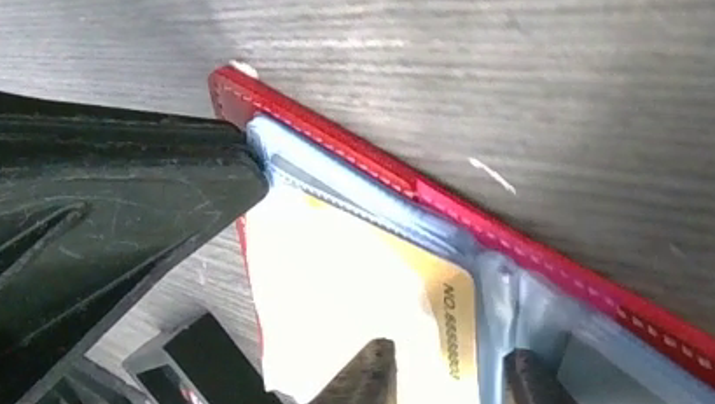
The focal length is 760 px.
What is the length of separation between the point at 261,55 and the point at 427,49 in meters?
0.046

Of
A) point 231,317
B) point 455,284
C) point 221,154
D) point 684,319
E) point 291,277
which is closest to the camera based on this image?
point 684,319

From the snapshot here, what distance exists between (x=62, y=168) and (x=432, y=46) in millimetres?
73

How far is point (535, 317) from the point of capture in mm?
130

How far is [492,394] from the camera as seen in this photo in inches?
5.82

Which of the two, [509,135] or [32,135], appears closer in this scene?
[509,135]

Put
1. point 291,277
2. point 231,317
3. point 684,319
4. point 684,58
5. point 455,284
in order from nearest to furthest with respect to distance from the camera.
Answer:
point 684,58
point 684,319
point 455,284
point 291,277
point 231,317

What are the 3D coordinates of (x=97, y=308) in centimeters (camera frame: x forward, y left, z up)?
(16.9, 5.5, -2.3)

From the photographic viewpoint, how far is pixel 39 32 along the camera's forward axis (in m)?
0.234

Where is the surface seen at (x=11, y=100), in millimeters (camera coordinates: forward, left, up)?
(157, 65, 19)

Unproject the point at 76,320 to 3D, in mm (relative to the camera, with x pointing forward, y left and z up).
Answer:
(169, 59, -26)

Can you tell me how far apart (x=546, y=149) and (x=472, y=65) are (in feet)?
0.057

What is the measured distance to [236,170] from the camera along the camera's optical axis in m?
0.165

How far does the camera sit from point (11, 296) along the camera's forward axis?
16.2 centimetres

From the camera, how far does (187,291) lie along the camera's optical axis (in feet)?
0.901

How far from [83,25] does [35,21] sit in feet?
0.092

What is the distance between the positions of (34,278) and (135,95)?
2.67 inches

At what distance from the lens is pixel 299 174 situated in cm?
16.2

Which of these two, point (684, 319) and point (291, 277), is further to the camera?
point (291, 277)

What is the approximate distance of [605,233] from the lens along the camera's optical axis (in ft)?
0.385

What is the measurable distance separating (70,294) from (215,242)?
66 mm

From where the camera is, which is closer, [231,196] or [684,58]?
[684,58]

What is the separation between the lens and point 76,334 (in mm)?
168
